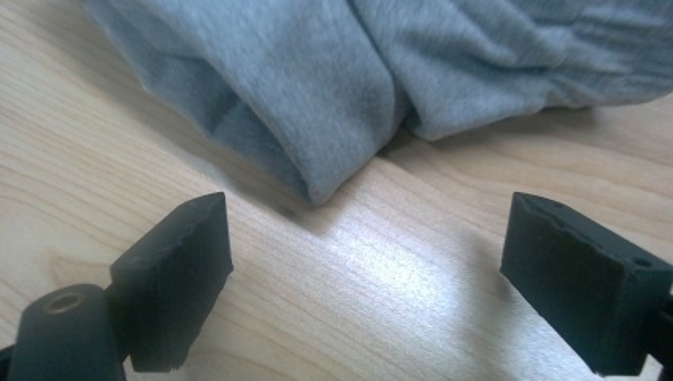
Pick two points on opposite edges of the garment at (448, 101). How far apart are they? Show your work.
Real span ≈ 16.0 cm
Endpoints: (165, 101), (643, 101)
Span in the image = 643 - 165 = 478 px
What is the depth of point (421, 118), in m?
0.11
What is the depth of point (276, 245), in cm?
11.2
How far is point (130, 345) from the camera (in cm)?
6.2
